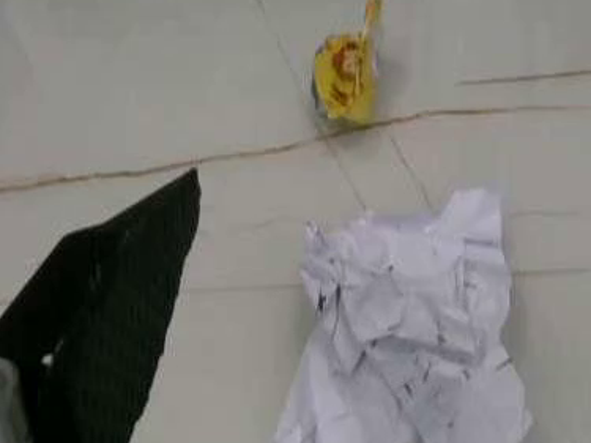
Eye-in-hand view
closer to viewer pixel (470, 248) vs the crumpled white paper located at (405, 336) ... crumpled white paper located at (405, 336)
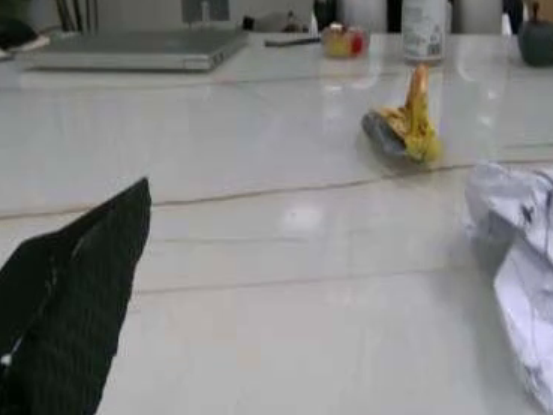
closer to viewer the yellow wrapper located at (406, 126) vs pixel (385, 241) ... pixel (385, 241)
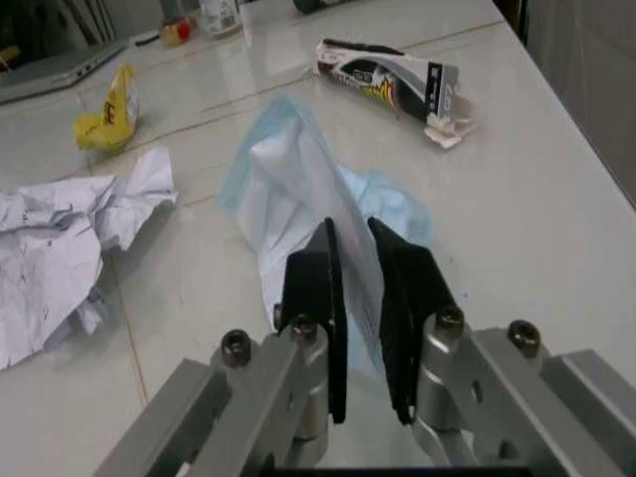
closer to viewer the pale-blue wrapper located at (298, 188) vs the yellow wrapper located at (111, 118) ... pale-blue wrapper
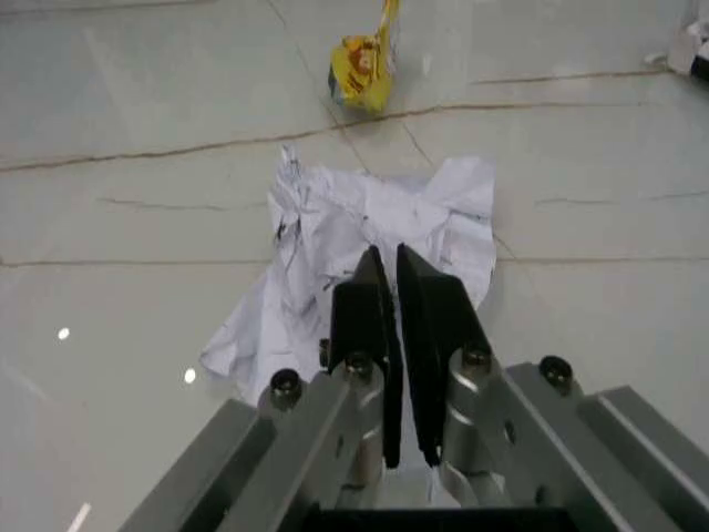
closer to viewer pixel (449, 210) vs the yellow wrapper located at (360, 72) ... pixel (449, 210)
